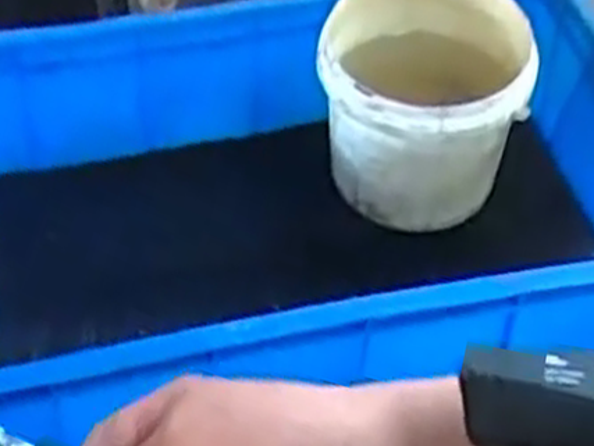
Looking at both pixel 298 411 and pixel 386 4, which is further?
pixel 386 4

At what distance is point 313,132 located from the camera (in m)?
0.949

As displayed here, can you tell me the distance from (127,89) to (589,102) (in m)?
0.387

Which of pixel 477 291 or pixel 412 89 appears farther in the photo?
pixel 412 89

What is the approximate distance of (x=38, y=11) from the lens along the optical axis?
1334mm

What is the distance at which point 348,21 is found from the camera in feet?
2.894

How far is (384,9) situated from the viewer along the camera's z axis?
2.837ft

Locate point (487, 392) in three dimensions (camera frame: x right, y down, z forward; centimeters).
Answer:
(6.4, 5.7, 36.0)

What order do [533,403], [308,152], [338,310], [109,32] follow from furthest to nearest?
[308,152]
[109,32]
[338,310]
[533,403]

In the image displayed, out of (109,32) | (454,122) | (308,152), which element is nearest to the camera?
(454,122)

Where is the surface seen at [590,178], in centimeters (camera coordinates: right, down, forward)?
(25.2, -3.8, 92.0)

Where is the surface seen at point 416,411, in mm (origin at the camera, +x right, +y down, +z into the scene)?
(45, 71, 405)

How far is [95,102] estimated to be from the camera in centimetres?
89.2

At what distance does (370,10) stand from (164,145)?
0.220 meters

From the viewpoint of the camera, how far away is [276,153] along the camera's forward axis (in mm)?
978

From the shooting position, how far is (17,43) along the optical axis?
843 mm

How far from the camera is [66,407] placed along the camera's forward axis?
24.70 inches

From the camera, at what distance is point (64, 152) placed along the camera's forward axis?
0.908m

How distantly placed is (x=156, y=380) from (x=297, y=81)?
1.169 feet

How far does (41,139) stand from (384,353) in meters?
0.385

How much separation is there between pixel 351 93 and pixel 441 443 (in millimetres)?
413

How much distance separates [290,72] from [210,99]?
0.243ft

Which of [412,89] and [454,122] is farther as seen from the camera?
[412,89]
